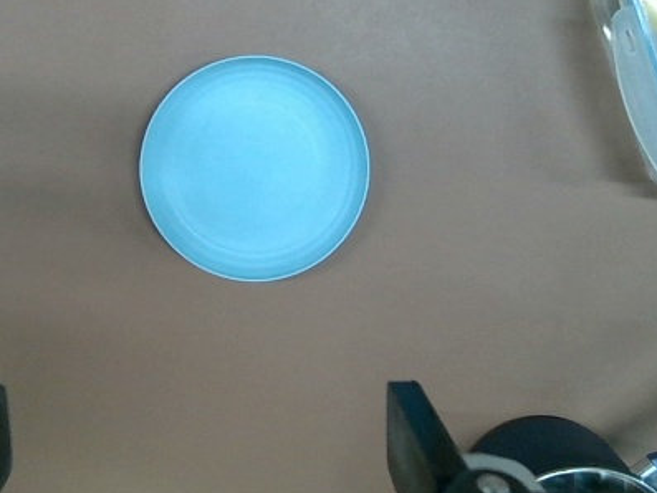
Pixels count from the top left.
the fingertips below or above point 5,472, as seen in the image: above
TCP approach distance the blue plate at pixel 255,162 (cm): 41.2
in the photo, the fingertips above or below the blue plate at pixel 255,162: below
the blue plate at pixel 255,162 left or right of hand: right
